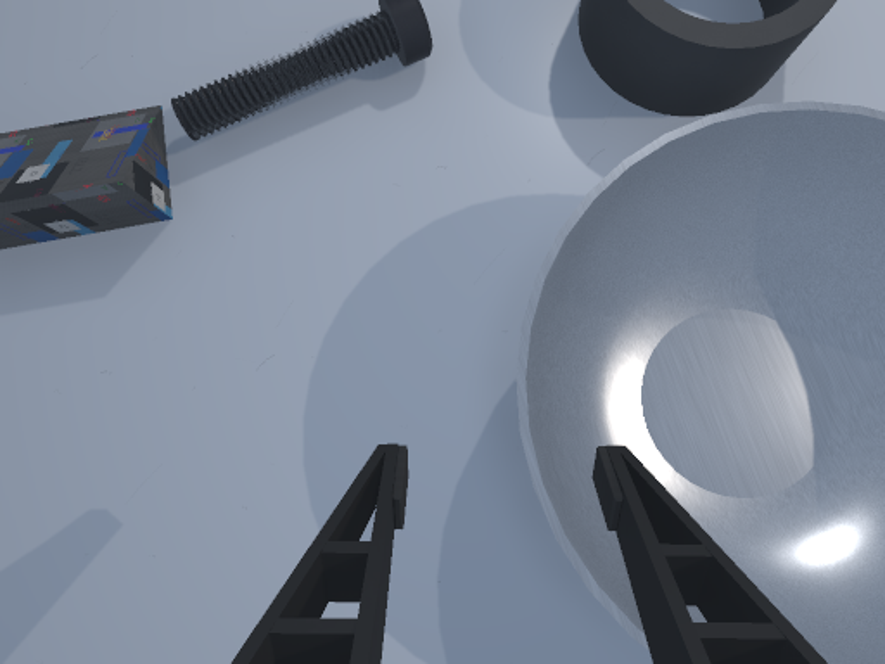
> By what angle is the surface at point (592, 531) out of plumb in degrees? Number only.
32
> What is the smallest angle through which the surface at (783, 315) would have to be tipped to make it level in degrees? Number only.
11
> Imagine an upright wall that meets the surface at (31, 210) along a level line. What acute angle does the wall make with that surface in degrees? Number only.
0
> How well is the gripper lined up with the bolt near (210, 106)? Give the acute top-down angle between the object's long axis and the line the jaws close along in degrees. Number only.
25
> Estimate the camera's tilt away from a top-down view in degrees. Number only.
10
